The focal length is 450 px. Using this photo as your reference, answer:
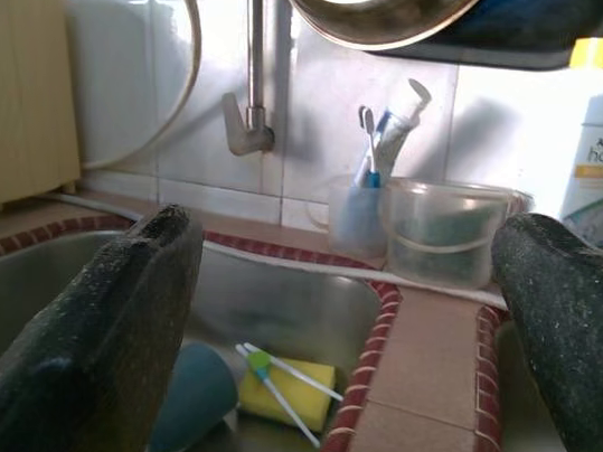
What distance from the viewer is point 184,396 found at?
414 mm

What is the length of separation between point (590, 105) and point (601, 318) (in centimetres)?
34.2

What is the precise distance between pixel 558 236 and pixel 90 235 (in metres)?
0.559

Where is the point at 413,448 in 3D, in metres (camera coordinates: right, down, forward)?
(0.060, 0.119, 0.245)

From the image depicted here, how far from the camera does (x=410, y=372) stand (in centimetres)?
30.7

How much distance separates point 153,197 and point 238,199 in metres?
0.135

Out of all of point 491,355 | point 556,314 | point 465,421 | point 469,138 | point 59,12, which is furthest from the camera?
point 59,12

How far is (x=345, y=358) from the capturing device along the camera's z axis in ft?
1.568

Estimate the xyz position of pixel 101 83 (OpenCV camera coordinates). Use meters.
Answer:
(-0.279, -0.199, 0.619)

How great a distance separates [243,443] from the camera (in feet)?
1.451

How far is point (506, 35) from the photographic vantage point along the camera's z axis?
1.298ft

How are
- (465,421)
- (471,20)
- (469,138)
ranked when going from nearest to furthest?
(465,421)
(471,20)
(469,138)

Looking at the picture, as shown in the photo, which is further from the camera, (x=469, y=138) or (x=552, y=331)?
(x=469, y=138)

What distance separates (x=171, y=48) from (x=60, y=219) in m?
0.255

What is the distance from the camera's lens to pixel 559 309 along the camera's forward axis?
7.6cm

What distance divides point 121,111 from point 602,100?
563 millimetres

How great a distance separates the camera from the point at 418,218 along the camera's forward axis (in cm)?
39.3

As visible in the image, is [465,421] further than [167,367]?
Yes

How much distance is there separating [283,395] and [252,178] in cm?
26.3

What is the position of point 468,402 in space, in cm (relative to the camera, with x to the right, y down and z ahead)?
(10.3, 10.9, 28.1)

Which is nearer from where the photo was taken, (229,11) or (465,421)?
(465,421)

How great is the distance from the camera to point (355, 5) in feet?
1.329

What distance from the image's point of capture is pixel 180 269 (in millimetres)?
85
